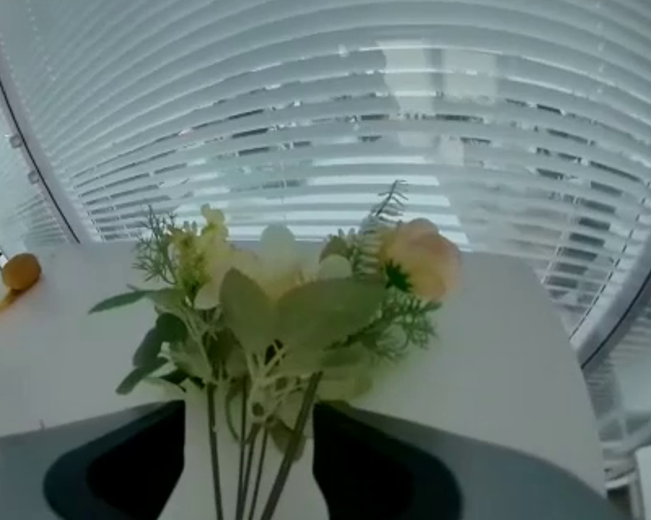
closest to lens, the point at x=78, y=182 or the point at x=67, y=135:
point at x=67, y=135
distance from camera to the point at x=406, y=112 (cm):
23
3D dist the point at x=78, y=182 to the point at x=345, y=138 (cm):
51
